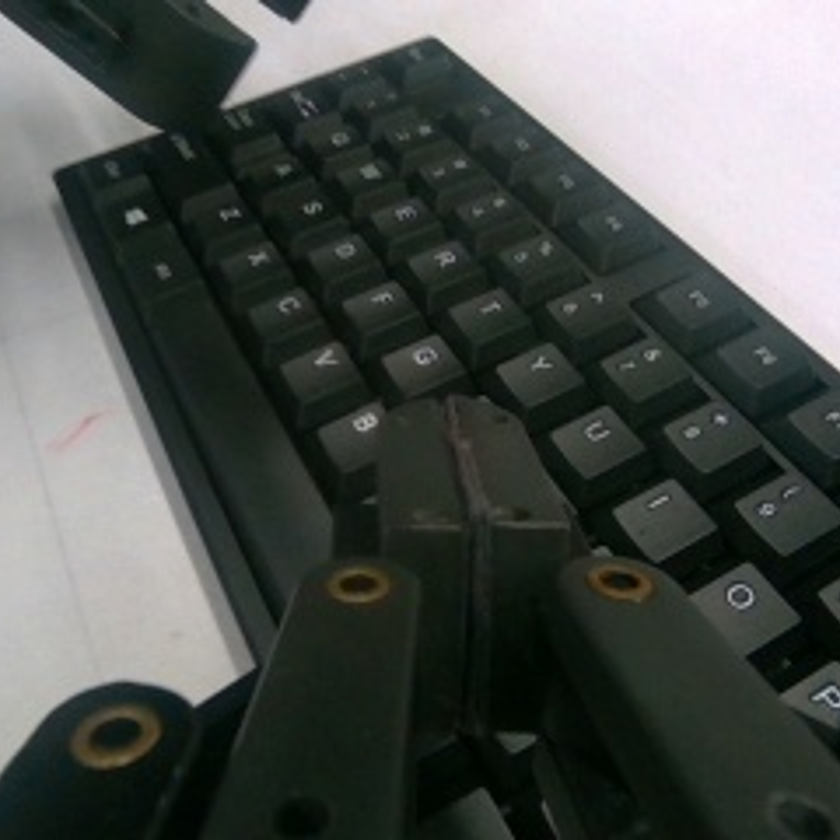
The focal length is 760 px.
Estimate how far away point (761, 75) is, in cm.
25.3
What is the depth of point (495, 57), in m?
0.266
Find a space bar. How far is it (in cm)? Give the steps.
Position in the image: (274, 502)
Edges: (207, 464), (283, 429)
Span in pixels = sqrt((283 - 207)^2 + (464 - 429)^2) = 84 px
True span ≈ 1.6 cm
Depth = focal length * true span / span in pixels = 760 * 1.6 / 84 = 14.5 cm
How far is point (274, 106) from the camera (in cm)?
21.8
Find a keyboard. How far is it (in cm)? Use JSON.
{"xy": [365, 253], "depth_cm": 17.7}
